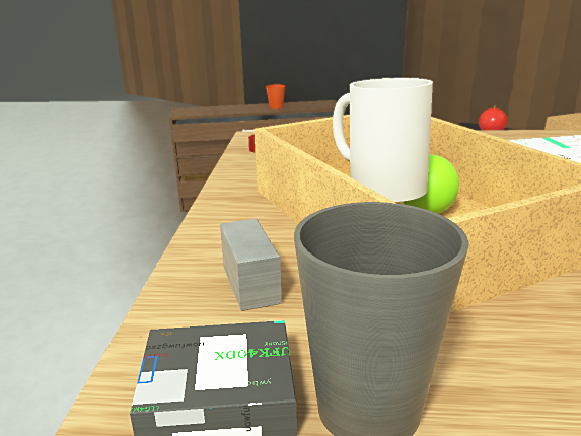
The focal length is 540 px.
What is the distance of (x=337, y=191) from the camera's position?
46.2cm

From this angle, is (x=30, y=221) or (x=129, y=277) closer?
(x=129, y=277)

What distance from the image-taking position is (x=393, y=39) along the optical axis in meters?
2.673

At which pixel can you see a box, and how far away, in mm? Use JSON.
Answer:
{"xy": [215, 385], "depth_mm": 293}

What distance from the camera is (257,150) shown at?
2.000ft

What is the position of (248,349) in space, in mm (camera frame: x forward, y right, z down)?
(321, -25, 80)

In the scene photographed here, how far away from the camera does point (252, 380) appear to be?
0.296 m

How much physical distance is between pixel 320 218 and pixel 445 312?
0.268 ft

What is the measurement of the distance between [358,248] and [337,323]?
0.228 ft

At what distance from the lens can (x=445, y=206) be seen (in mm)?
533

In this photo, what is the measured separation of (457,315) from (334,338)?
6.91 inches

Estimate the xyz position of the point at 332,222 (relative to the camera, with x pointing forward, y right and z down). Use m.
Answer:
(0.298, 0.023, 0.003)

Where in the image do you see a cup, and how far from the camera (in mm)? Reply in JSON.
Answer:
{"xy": [375, 314], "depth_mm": 238}

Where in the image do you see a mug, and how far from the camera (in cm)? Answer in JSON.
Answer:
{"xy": [387, 135], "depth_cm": 45.4}

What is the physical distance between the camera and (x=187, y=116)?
248.8 centimetres

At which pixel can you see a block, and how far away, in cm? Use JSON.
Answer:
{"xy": [250, 264], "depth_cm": 39.1}

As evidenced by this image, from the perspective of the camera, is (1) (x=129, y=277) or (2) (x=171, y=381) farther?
(1) (x=129, y=277)

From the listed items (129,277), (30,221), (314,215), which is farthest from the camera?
(30,221)

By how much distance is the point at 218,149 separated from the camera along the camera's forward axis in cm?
255.6

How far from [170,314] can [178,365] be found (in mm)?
100

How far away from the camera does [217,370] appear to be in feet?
0.998
